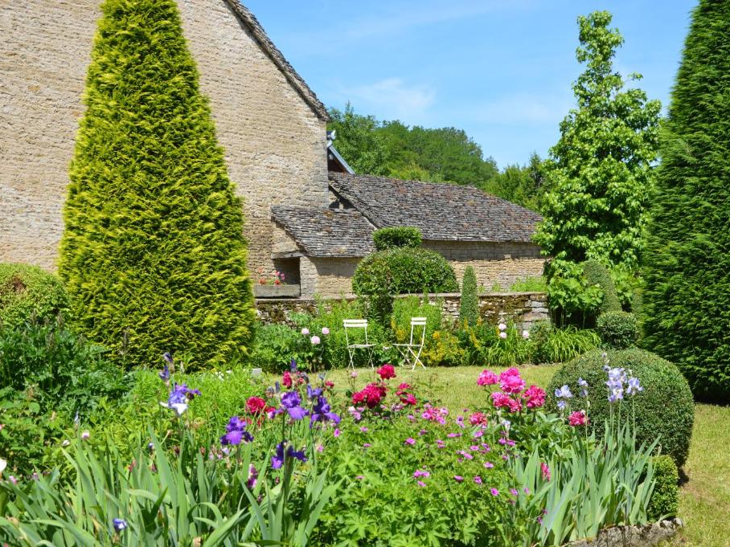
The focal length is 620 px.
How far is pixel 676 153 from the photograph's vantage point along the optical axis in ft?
29.4

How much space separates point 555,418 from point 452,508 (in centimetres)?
196

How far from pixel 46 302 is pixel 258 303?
16.3 feet

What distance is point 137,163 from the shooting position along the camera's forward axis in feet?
25.3

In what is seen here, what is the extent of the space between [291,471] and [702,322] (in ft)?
24.8

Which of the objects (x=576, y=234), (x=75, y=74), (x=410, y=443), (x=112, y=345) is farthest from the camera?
(x=576, y=234)

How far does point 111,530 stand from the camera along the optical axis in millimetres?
2745

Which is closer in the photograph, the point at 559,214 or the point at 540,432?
the point at 540,432

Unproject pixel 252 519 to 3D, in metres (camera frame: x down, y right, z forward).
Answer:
(1.06, -0.48, 2.68)

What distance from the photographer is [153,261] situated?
7585mm

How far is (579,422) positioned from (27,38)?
630 inches

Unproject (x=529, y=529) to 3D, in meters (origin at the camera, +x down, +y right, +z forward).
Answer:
(1.45, 0.93, 3.52)

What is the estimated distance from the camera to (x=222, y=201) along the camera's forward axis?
319 inches

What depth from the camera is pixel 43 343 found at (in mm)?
5256

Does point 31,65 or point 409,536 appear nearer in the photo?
point 409,536

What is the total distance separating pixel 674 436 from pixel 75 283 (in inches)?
267

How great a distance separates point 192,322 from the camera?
305 inches

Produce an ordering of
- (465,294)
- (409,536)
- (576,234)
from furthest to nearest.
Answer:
(576,234), (465,294), (409,536)

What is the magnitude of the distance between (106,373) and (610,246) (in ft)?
64.5

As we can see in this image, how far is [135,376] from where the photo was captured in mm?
5896

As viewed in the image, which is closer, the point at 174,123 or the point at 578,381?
the point at 578,381

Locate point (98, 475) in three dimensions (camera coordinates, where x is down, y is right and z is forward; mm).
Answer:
(951, -1251, 2908)

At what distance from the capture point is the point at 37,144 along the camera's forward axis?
15.3 metres
